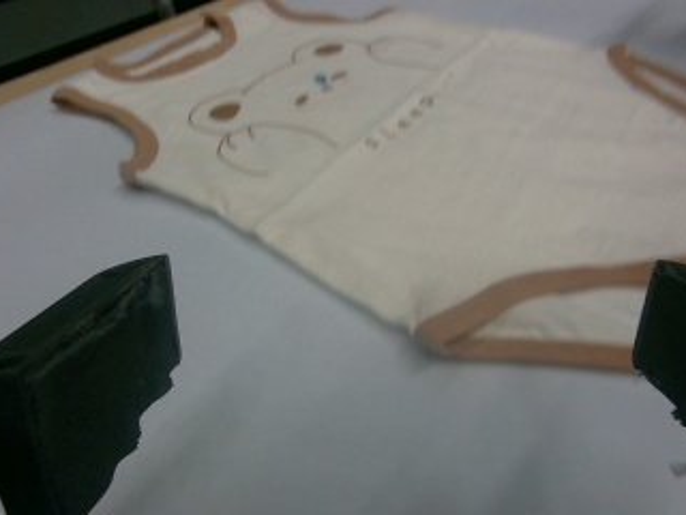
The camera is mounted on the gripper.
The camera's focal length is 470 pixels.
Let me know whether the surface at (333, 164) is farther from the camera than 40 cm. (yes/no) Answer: No
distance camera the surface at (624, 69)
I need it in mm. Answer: 302 mm
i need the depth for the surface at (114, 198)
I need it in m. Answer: 0.254 m
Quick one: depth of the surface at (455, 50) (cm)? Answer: 34.5 cm
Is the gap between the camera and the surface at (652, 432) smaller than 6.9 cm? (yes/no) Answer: No
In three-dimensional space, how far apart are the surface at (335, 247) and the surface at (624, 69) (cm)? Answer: 24.6 cm
